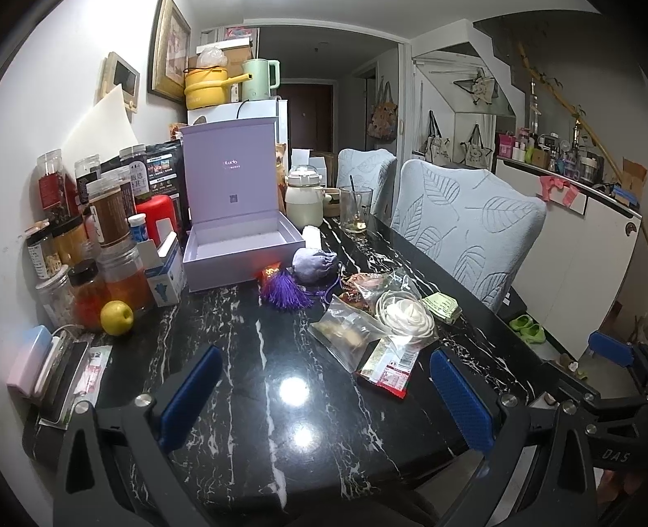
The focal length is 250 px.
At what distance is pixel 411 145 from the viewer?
1969mm

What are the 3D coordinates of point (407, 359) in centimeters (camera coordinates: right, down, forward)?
(9.7, 11.0, 26.6)

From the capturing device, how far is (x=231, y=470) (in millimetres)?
154

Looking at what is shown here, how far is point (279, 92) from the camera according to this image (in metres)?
3.297

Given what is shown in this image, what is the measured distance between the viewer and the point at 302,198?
0.598 metres

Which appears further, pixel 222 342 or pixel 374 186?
pixel 374 186

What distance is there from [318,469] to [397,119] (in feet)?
8.134

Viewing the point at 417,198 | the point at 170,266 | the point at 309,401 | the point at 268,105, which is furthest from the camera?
the point at 268,105

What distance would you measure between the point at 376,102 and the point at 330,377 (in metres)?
2.828

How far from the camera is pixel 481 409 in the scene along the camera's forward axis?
60 mm

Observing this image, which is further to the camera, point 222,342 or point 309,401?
point 222,342

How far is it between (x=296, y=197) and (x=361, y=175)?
19.23 inches

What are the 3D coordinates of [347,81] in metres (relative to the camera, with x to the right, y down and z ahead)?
(0.351, -2.764, 3.097)

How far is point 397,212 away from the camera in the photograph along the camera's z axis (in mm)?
705

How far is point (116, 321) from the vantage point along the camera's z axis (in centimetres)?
26.6

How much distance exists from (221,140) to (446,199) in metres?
0.562

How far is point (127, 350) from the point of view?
26.3 cm

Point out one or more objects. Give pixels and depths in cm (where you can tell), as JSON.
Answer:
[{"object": "red-and-white packet", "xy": [389, 367], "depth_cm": 25.6}, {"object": "black marble table", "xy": [251, 365], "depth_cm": 27.0}, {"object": "open lilac box", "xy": [239, 246]}, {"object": "yellow fruit", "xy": [116, 318], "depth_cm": 26.8}, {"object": "glass", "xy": [356, 209]}, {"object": "lilac cloth pouch", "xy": [315, 264], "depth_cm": 42.2}]
